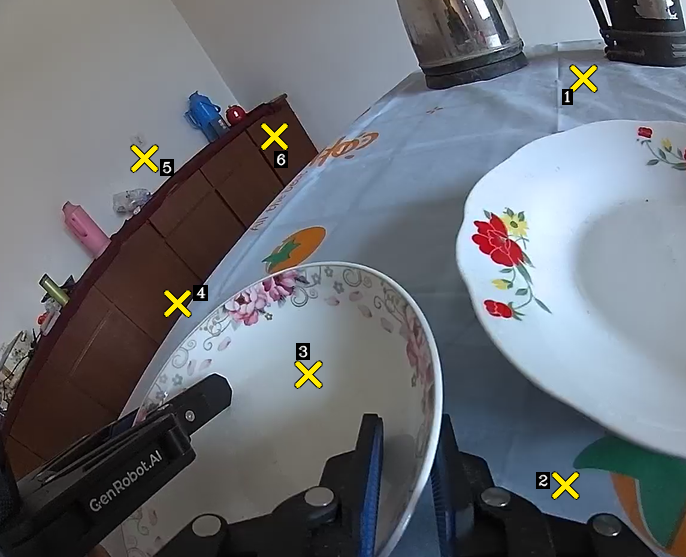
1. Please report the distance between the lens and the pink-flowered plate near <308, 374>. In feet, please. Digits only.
0.6
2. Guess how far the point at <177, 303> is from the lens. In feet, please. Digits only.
5.7
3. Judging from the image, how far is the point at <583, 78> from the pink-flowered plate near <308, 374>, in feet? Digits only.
1.4
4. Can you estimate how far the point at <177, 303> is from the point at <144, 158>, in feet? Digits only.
3.3
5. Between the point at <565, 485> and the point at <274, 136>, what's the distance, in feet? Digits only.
7.8
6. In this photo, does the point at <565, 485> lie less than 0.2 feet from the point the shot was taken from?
No
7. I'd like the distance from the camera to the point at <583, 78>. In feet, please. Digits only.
1.0
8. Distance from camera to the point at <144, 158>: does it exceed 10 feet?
No
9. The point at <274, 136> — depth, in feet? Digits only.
7.2
